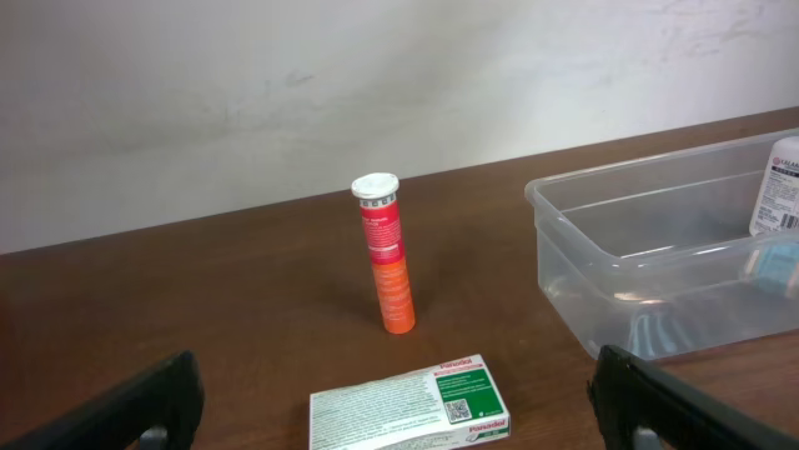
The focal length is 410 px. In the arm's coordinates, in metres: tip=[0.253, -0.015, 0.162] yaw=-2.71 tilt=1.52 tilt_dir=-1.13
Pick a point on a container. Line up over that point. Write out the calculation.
Container: at (656, 286)
Spot straight below the gripper: below the image
Offset right in the image ≈ 0.144 m
Offset up in the image ≈ 0.129 m
Image right, in the arm's axes = (cos(yaw), sin(yaw)) = (cos(-2.71), sin(-2.71)) = (-0.908, -0.418)
Image up, in the arm's axes = (-sin(yaw), cos(yaw)) = (0.418, -0.908)
Move = offset right · image right + offset up · image up = 0.144 · (-0.908, -0.418) + 0.129 · (0.418, -0.908) = (-0.077, -0.177) m
Target = tip + move = (0.253, -0.015) + (-0.077, -0.177) = (0.176, -0.192) m
Length of the move = √((-0.077)² + (-0.177)²) = 0.193 m
Lined up before the move (within 0.02 m)? 0.193 ≥ 0.02, so no
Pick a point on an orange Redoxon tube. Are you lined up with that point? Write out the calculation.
Orange Redoxon tube: at (376, 186)
Spot straight below the gripper: below the image
Offset right in the image ≈ -0.022 m
Offset up in the image ≈ 0.196 m
Image right, in the arm's axes = (cos(yaw), sin(yaw)) = (cos(-2.71), sin(-2.71)) = (-0.908, -0.418)
Image up, in the arm's axes = (-sin(yaw), cos(yaw)) = (0.418, -0.908)
Move = offset right · image right + offset up · image up = -0.022 · (-0.908, -0.418) + 0.196 · (0.418, -0.908) = (0.102, -0.169) m
Target = tip + move = (0.253, -0.015) + (0.102, -0.169) = (0.355, -0.184) m
Length of the move = √(0.102² + (-0.169)²) = 0.197 m
Lined up (within 0.02 m)? 0.197 ≥ 0.02, so no
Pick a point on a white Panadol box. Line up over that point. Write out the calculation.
White Panadol box: at (431, 408)
Spot straight below the gripper: below the image
Offset right in the image ≈ 0.000 m
Offset up in the image ≈ 0.097 m
Image right, in the arm's axes = (cos(yaw), sin(yaw)) = (cos(-2.71), sin(-2.71)) = (-0.908, -0.418)
Image up, in the arm's axes = (-sin(yaw), cos(yaw)) = (0.418, -0.908)
Move = offset right · image right + offset up · image up = 0.000 · (-0.908, -0.418) + 0.097 · (0.418, -0.908) = (0.041, -0.088) m
Target = tip + move = (0.253, -0.015) + (0.041, -0.088) = (0.294, -0.103) m
Length of the move = √(0.041² + (-0.088)²) = 0.097 m
Lined up before the move (within 0.02 m)? 0.097 ≥ 0.02, so no
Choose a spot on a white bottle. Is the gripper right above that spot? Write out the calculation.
White bottle: at (775, 216)
Spot straight below the gripper: below the image
Offset right in the image ≈ 0.317 m
Offset up in the image ≈ 0.249 m
Image right, in the arm's axes = (cos(yaw), sin(yaw)) = (cos(-2.71), sin(-2.71)) = (-0.908, -0.418)
Image up, in the arm's axes = (-sin(yaw), cos(yaw)) = (0.418, -0.908)
Move = offset right · image right + offset up · image up = 0.317 · (-0.908, -0.418) + 0.249 · (0.418, -0.908) = (-0.184, -0.359) m
Target = tip + move = (0.253, -0.015) + (-0.184, -0.359) = (0.069, -0.374) m
Length of the move = √((-0.184)² + (-0.359)²) = 0.403 m
Lined up (within 0.02 m)? 0.403 ≥ 0.02, so no
